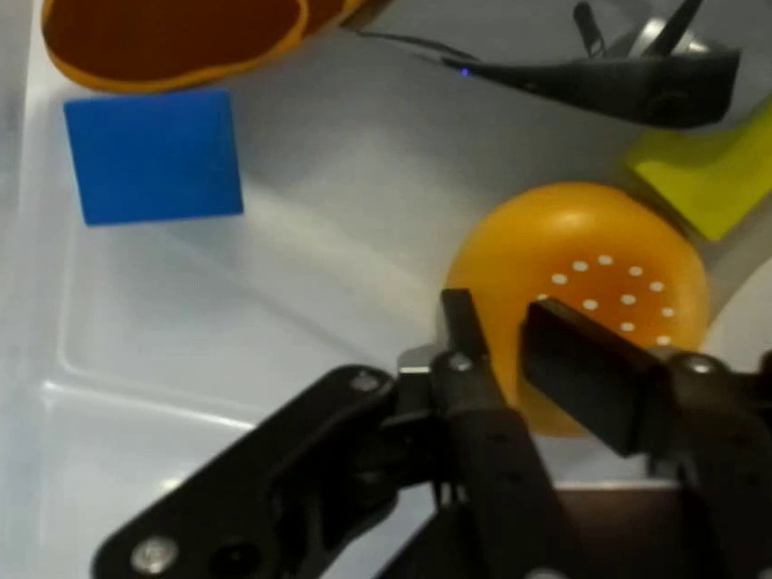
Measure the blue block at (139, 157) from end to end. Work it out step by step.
True size ≈ 3.8 cm
Endpoints: (74, 163), (235, 150)
Size in the image = √((235 − 74)² + (163 − 150)²) = 162 px
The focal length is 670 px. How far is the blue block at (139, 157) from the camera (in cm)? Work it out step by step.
Distance from the camera = focal length × true size / size in the image = 670 × 3.8 / 162 = 15.7 cm
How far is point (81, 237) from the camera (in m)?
0.194
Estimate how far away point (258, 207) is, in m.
0.188
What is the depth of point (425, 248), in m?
0.189
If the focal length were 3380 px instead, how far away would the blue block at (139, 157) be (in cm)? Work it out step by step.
Distance from the camera = focal length × true size / size in the image = 3380 × 3.8 / 162 = 79.3 cm
